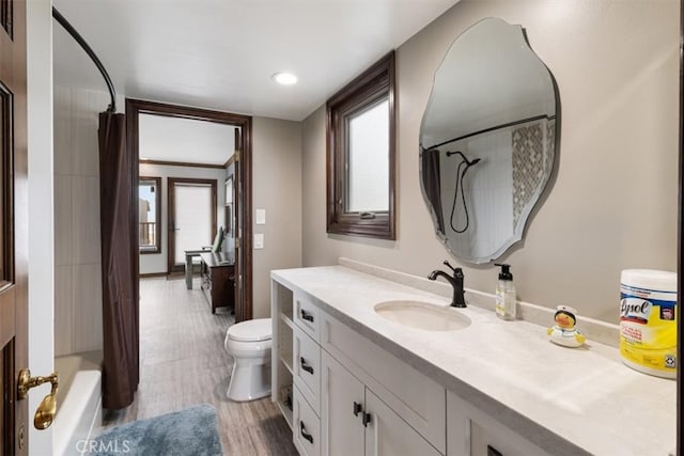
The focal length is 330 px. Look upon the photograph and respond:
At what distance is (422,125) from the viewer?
1.64 metres

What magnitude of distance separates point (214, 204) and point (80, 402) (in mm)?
5603

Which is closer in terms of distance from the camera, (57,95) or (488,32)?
(488,32)

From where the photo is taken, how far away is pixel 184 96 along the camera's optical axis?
248 cm

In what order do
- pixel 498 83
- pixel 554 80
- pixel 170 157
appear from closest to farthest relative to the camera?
pixel 554 80 < pixel 498 83 < pixel 170 157

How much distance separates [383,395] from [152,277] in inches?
267

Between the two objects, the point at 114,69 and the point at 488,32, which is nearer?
the point at 488,32

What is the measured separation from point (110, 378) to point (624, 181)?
279cm

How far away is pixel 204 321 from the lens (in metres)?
4.04

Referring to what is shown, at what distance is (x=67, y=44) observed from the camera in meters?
1.76

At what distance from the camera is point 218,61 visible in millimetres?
1945

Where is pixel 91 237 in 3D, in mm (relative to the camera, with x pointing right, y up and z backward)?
(-1771, -68, -2359)

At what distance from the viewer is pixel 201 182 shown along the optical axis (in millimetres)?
6812

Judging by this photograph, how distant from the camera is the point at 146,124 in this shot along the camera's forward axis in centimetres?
382

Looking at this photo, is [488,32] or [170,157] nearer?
[488,32]

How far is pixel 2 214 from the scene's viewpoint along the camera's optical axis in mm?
643

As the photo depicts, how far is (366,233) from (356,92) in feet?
3.05

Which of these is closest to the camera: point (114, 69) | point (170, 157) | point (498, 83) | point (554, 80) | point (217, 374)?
point (554, 80)

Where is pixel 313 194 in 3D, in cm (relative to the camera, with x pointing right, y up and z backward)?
(-24, 28, -287)

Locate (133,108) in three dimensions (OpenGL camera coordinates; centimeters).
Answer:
(-155, 89, -248)

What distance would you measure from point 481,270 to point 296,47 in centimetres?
146

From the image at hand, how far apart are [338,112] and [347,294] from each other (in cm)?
146

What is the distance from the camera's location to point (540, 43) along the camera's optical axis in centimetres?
113
